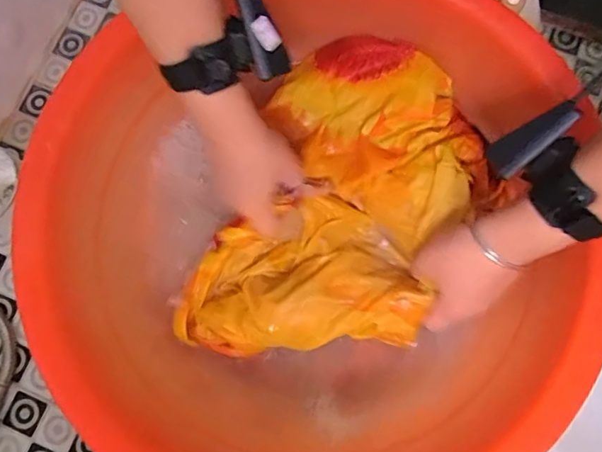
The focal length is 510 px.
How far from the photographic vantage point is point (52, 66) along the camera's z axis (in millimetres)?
558

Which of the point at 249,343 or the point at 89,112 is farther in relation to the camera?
the point at 249,343

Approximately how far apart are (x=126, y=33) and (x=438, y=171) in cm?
29.3

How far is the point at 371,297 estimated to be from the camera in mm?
458

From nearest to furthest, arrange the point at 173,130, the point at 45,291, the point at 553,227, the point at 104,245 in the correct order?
the point at 553,227
the point at 45,291
the point at 104,245
the point at 173,130

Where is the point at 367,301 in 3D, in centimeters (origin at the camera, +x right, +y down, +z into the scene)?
(6.0, 6.8, 45.8)

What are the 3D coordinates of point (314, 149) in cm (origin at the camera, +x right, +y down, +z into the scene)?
(1.2, -7.3, 48.7)

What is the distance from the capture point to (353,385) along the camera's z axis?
482 millimetres

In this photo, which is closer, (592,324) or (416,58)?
(592,324)

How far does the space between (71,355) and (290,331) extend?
18.4cm

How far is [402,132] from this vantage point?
47.1 cm

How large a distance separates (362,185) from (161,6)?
0.230 m

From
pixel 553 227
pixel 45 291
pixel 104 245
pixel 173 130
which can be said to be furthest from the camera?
pixel 173 130

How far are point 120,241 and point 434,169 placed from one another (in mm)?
297

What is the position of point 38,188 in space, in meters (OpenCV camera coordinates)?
(-0.205, -0.030, 0.397)

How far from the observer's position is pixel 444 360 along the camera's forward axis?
18.31 inches

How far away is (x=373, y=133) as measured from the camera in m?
0.478

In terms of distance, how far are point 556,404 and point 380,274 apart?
170mm

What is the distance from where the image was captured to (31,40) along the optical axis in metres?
0.530

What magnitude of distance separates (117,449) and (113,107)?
28.2cm

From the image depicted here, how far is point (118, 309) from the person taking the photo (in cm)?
46.0

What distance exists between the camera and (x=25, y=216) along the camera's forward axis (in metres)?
0.392

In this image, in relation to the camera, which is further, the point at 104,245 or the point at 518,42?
the point at 104,245
